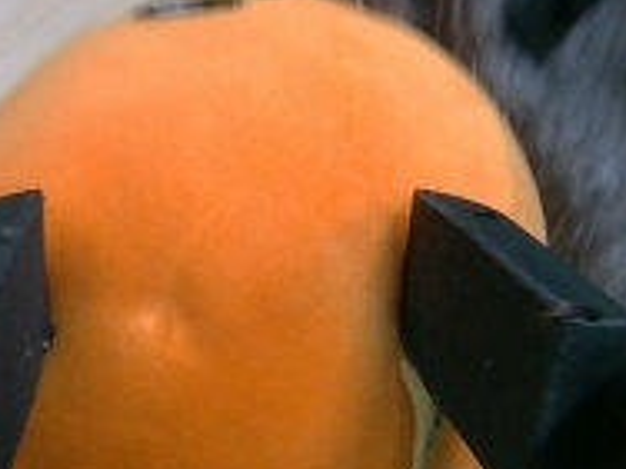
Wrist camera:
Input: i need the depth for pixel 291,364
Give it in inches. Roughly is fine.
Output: roughly 4 in
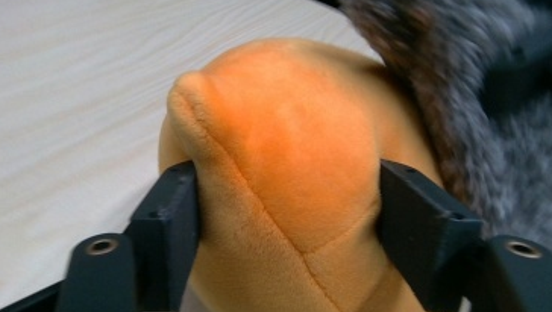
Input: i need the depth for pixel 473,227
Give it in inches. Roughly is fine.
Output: roughly 3 in
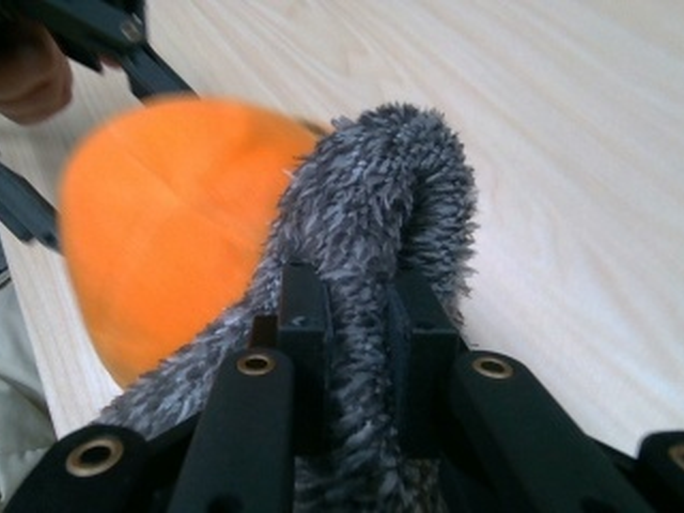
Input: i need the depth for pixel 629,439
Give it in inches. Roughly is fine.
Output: roughly 8 in
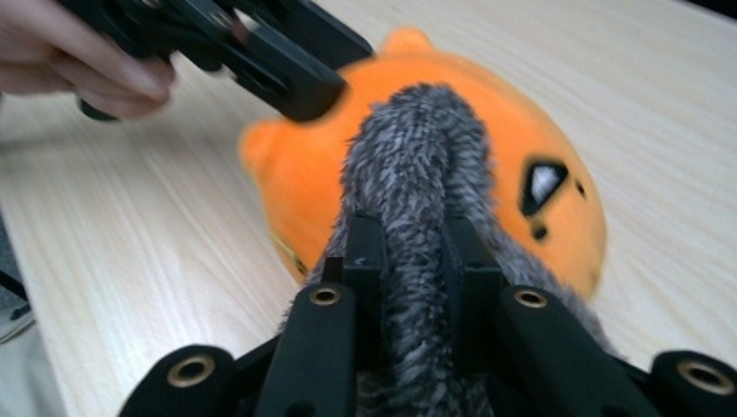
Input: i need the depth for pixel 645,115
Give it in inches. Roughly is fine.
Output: roughly 11 in
